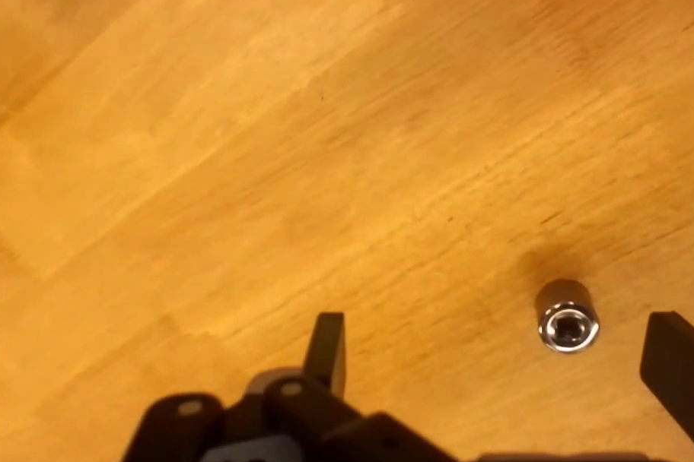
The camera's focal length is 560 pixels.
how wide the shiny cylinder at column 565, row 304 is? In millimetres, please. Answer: About 25 millimetres.
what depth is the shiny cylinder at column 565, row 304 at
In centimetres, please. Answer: About 25.5 centimetres.
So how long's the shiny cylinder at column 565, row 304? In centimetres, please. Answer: About 3.6 centimetres.
